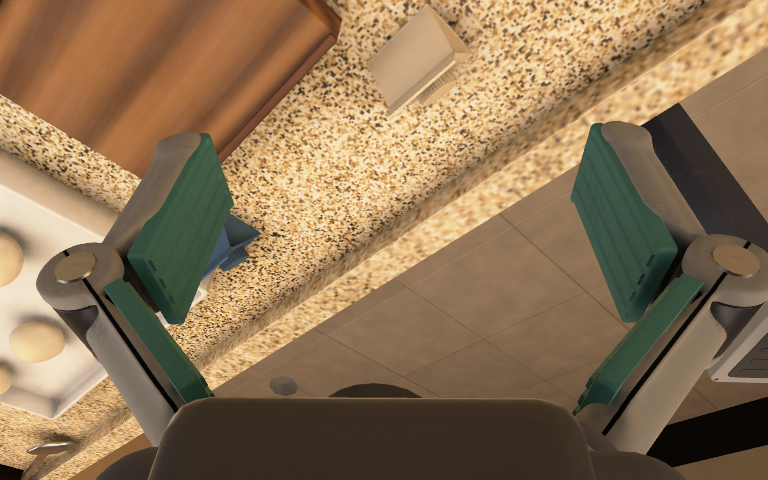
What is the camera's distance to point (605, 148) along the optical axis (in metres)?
0.12

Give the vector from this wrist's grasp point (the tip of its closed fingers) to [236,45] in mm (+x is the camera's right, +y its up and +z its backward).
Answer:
(-107, 115, -210)

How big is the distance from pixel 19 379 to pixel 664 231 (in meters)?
0.93

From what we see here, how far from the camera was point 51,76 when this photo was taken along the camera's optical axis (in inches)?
14.43

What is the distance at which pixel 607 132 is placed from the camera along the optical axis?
11.8 centimetres

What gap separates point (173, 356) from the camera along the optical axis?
8.1 cm

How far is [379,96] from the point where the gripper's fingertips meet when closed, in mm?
287

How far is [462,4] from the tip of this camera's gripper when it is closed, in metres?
0.27

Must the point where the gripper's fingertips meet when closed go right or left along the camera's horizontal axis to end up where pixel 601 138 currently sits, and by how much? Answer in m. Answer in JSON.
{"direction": "right", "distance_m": 0.048}

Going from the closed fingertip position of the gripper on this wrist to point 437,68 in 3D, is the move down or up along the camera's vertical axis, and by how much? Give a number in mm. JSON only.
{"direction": "up", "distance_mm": 97}

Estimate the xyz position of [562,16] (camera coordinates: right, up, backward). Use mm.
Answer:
(128, 160, -354)

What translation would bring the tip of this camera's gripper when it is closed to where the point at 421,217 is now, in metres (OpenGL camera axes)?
(0.032, 0.001, -0.334)

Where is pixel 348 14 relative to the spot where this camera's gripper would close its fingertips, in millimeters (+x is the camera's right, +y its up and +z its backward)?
(-30, 143, -224)

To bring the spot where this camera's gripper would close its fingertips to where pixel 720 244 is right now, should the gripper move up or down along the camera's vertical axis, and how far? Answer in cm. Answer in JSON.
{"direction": "down", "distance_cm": 2.2}

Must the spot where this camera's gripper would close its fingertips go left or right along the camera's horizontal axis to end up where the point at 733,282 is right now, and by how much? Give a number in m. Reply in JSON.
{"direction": "right", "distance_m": 0.056}

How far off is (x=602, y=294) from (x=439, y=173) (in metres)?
1.82

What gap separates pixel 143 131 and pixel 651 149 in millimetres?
387

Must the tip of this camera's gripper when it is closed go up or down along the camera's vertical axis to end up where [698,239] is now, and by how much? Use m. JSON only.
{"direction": "down", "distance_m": 0.021}

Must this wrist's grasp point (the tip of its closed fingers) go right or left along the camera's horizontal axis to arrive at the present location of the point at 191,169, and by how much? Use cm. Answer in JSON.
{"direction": "left", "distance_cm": 5.0}

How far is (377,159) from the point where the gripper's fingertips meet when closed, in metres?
0.32
